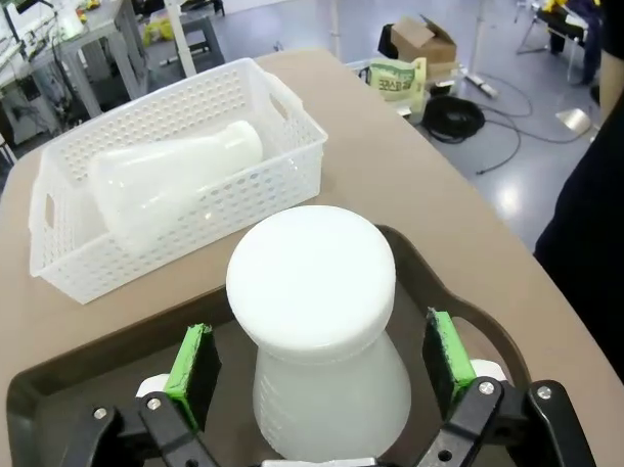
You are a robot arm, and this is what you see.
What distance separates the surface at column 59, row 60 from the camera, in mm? 1667 millimetres, roughly.
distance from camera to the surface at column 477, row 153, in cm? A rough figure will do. The camera is 160 centimetres from the surface at column 477, row 153.
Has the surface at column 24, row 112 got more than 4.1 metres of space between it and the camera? No
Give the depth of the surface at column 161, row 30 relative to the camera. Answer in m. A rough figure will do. About 2.96 metres from the camera.
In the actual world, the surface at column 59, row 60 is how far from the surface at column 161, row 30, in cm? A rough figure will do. The distance is about 158 centimetres.
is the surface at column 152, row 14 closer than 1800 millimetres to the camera No
